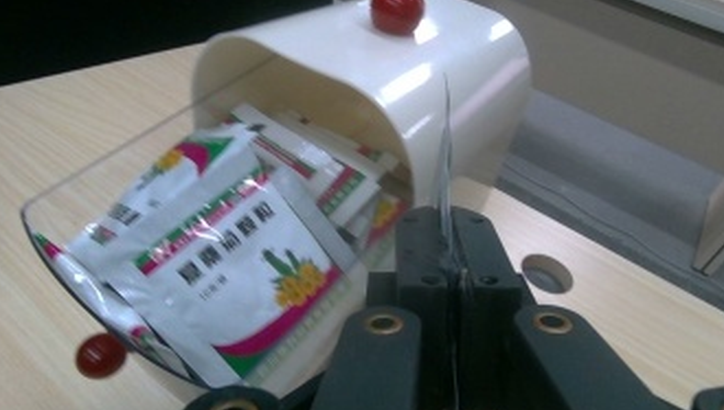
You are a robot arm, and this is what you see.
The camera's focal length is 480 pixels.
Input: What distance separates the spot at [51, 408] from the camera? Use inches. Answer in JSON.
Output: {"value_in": 11.0}
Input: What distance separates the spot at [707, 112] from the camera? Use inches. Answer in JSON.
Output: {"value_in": 49.0}
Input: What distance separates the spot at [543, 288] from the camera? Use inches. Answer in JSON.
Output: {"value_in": 16.6}
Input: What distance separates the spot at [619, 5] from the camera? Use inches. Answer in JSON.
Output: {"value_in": 49.6}
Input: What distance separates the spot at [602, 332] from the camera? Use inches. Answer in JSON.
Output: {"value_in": 14.9}
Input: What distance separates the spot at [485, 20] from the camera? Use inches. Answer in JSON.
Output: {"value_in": 10.7}
